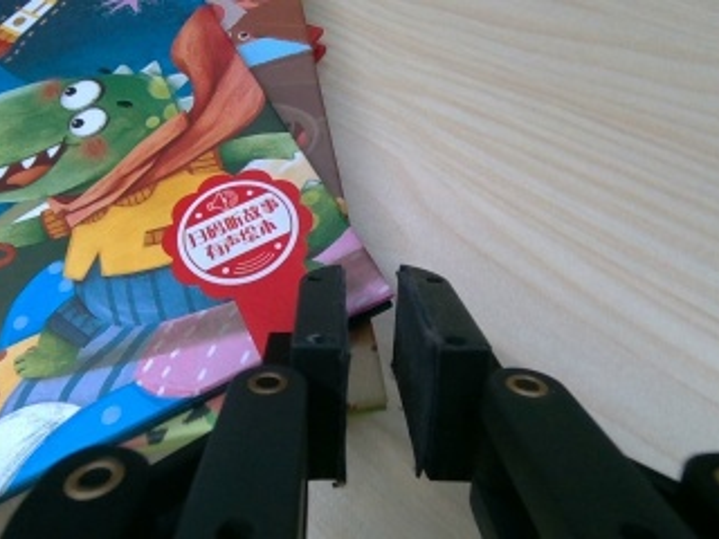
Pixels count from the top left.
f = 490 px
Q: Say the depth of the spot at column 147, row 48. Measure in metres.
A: 0.160 m
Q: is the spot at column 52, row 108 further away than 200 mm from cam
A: no
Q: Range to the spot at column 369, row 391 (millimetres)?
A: 95 mm
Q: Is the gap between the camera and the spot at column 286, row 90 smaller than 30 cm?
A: yes
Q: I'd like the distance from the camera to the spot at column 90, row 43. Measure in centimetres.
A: 16.3 cm
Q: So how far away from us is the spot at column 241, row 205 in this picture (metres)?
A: 0.117 m
